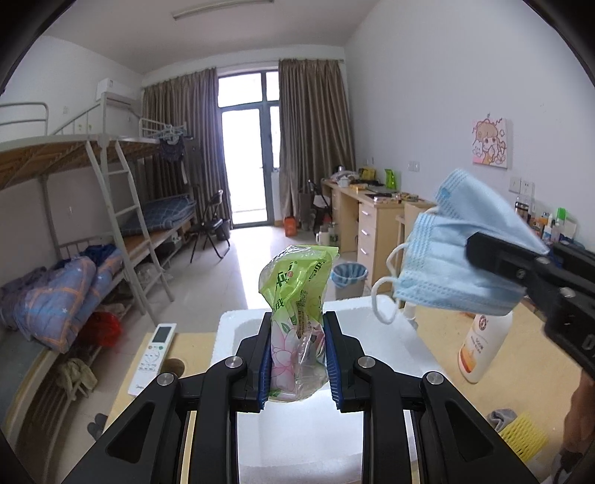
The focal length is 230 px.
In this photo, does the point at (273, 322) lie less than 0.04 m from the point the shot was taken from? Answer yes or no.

No.

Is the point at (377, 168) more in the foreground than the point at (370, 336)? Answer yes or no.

No.

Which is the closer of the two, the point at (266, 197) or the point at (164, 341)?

The point at (164, 341).

